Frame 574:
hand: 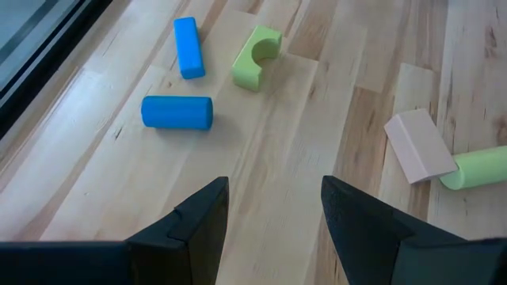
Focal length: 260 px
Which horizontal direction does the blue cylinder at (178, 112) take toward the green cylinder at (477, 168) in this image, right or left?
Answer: right
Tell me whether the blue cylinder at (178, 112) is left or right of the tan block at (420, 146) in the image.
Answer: left
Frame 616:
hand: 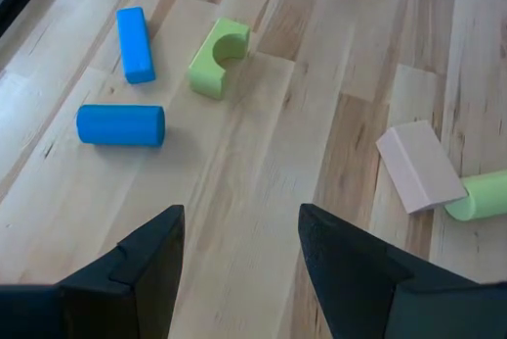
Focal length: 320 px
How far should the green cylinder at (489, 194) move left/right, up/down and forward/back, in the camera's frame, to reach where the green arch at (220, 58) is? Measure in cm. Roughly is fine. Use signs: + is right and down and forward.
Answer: -18, -11, +6
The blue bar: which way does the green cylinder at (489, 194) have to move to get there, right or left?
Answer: left
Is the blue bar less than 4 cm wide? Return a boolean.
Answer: true
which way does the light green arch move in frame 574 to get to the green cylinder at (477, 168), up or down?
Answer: down
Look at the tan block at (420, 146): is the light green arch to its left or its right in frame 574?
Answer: left
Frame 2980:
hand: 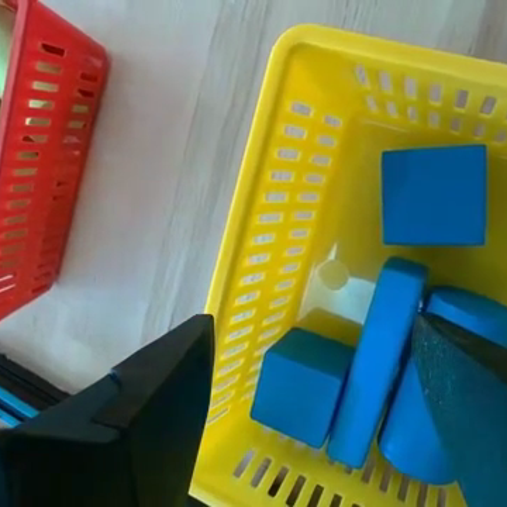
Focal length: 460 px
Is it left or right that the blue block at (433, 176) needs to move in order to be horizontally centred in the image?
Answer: left
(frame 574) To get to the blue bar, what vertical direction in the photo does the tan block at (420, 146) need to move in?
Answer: up
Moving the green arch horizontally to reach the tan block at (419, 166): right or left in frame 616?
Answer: right
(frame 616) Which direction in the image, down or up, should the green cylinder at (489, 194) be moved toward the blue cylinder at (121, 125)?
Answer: up
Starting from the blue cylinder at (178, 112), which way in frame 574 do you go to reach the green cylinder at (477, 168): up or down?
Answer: down
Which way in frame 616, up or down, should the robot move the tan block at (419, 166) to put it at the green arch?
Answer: up
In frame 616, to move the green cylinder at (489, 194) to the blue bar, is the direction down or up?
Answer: up
